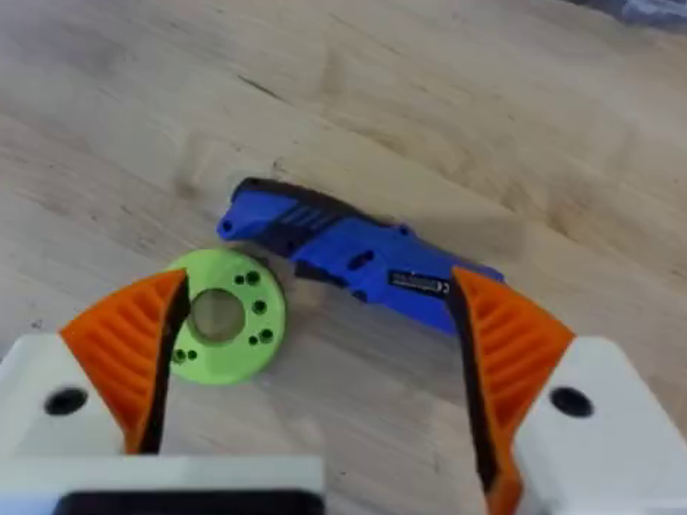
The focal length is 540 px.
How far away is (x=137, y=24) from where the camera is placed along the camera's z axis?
34.5cm

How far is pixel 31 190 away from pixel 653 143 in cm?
42.4

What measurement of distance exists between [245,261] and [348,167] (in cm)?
9.5

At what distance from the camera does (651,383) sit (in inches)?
15.51

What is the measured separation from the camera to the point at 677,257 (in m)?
0.392

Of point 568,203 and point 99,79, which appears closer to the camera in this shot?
point 99,79

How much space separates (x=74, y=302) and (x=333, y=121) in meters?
0.213

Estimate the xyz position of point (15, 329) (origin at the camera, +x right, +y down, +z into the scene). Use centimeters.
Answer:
(-22.0, 4.8, 34.6)

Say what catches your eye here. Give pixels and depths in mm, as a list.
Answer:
- screwdriver [348, 256]: 326 mm

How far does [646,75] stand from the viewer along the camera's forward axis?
15.11 inches

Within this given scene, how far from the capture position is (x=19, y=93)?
1.112 ft

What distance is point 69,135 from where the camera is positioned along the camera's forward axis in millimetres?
343

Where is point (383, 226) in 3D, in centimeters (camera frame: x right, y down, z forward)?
(2.7, -2.1, 36.8)

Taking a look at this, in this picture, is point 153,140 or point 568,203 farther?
point 568,203

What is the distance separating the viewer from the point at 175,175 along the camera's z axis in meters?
0.352

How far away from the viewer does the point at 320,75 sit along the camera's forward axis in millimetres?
359

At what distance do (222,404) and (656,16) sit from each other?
0.390m

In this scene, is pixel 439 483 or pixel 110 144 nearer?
pixel 110 144
